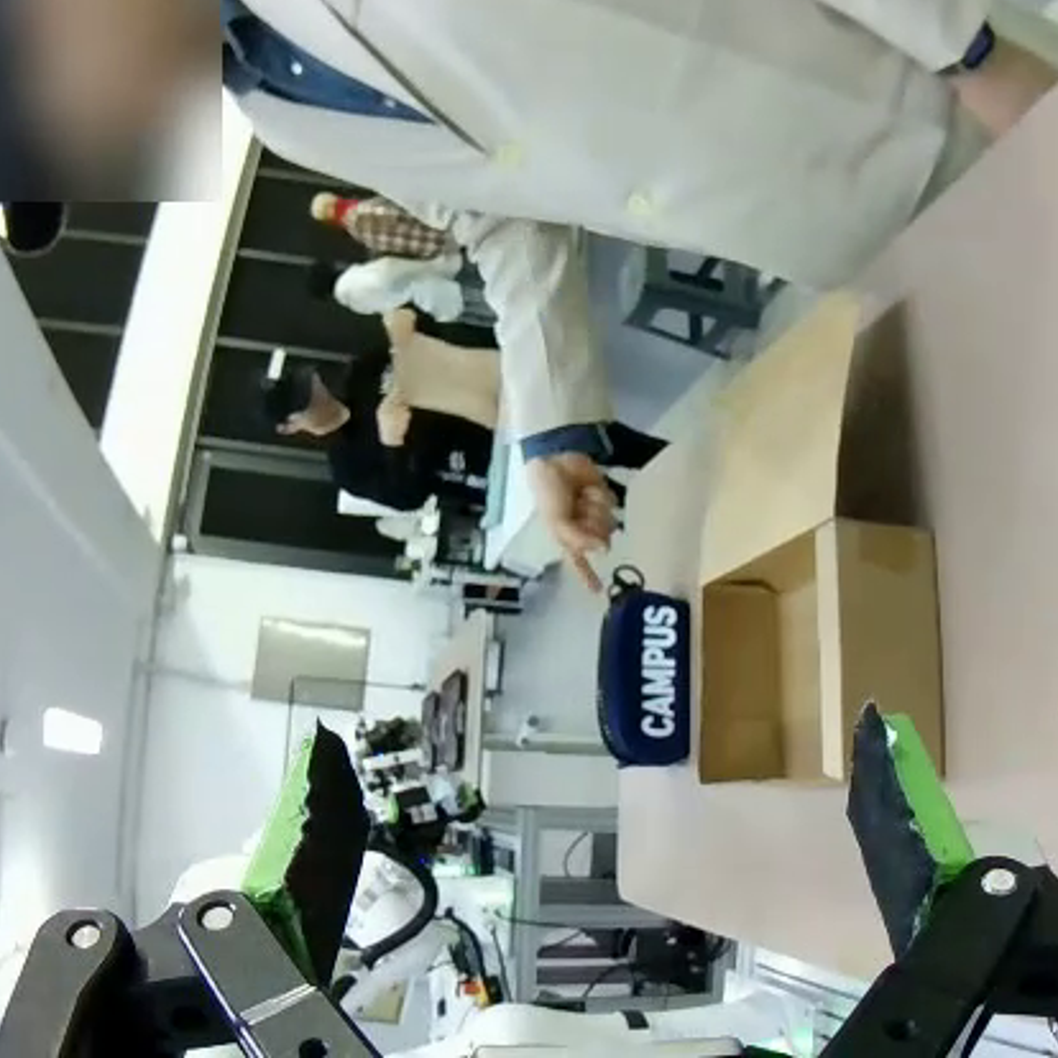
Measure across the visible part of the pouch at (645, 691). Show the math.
Physical span ≈ 20.5 cm
Edges: (645, 589), (645, 765)
Apparent span = 765 - 589 = 176 px
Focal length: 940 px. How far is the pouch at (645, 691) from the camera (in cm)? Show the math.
Distance from the camera = focal length * physical span / apparent span = 940 * 20.5 / 176 = 109.5 cm
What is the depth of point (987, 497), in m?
0.599
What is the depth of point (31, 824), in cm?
331.5
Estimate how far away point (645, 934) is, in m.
2.673
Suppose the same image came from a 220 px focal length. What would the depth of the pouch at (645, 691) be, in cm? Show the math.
Distance from the camera = focal length * physical span / apparent span = 220 * 20.5 / 176 = 25.6 cm
